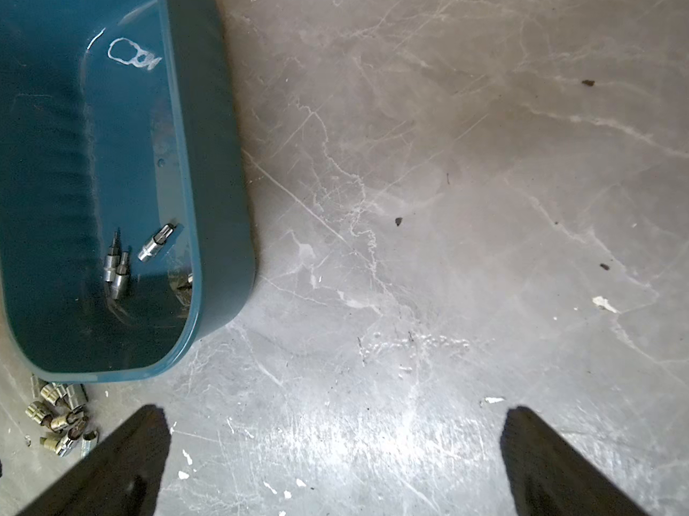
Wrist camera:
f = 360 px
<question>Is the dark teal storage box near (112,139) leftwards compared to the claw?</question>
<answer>yes</answer>
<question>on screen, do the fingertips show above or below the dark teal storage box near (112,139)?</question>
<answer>below</answer>
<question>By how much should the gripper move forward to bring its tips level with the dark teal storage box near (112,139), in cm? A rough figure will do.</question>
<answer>22 cm</answer>
